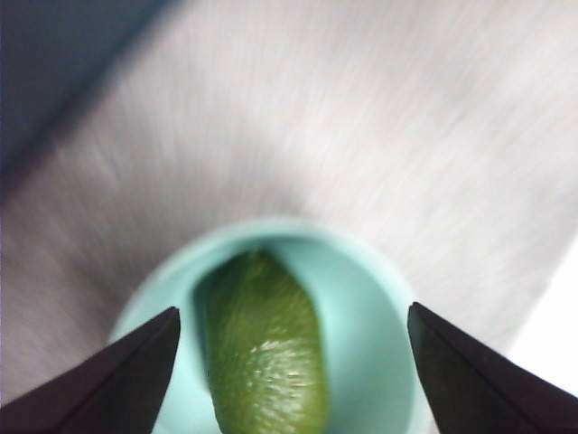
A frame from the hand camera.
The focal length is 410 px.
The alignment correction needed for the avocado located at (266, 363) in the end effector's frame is 0.5 inches left and 1.4 inches down.
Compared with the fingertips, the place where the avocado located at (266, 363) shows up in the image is lower.
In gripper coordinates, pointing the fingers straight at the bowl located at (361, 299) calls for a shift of 1.1 inches right and 1.0 inches down.
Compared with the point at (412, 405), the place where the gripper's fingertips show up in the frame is higher.
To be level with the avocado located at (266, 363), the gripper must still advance 0.9 inches.
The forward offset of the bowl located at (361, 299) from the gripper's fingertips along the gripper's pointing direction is 2.0 inches.
